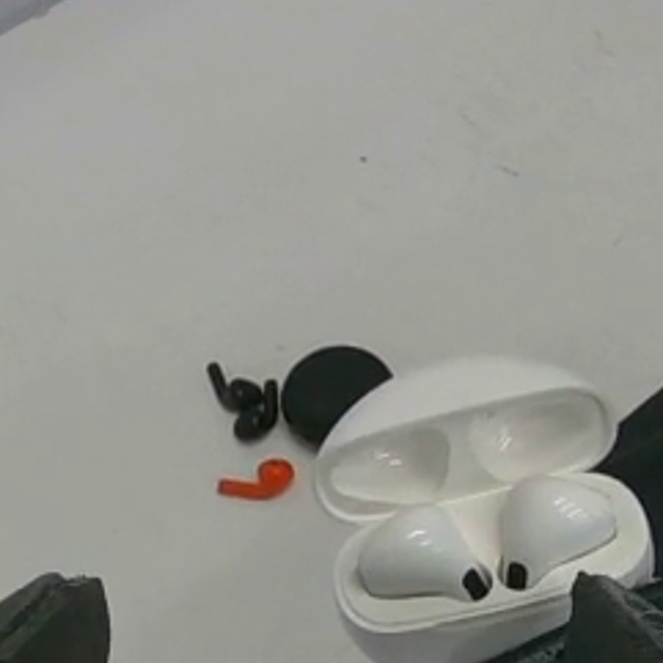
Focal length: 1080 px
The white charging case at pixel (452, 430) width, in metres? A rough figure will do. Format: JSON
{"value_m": 0.04}
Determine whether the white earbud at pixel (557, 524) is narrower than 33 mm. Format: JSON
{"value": true}
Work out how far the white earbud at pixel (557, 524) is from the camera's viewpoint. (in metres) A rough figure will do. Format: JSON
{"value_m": 0.16}
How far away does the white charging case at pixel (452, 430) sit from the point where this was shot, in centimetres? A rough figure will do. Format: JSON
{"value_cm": 16}
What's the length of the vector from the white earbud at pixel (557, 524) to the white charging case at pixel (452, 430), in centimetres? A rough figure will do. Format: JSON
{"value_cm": 2}
